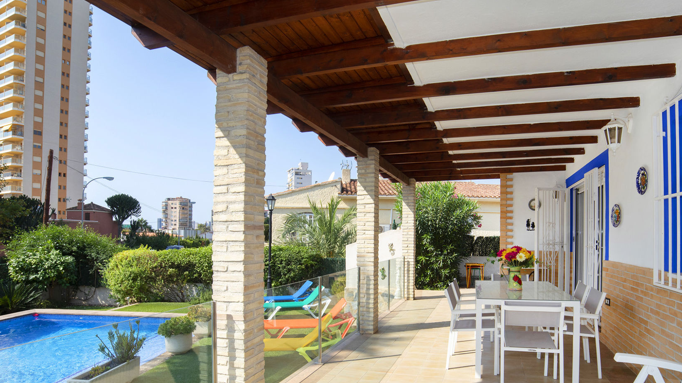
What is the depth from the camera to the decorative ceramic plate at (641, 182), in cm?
433.2
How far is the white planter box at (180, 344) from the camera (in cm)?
272.1
